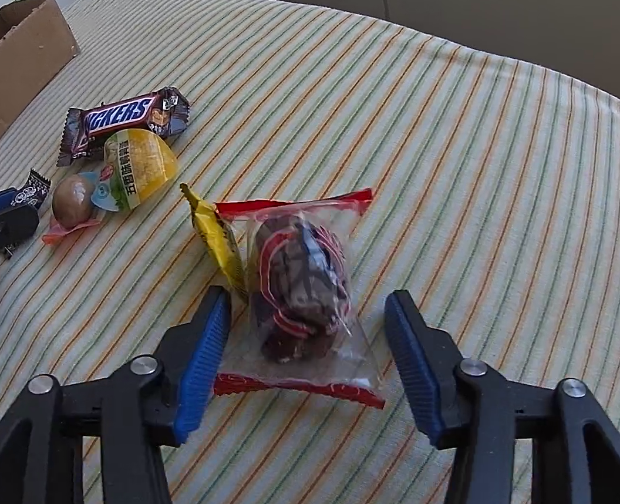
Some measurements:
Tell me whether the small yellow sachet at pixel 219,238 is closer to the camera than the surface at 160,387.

no

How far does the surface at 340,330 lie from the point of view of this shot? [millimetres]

around 103 mm

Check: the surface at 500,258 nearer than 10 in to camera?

yes

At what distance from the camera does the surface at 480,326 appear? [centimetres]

around 11.9 cm

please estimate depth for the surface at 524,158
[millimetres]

around 144 mm

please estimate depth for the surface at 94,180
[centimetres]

around 16.1 cm

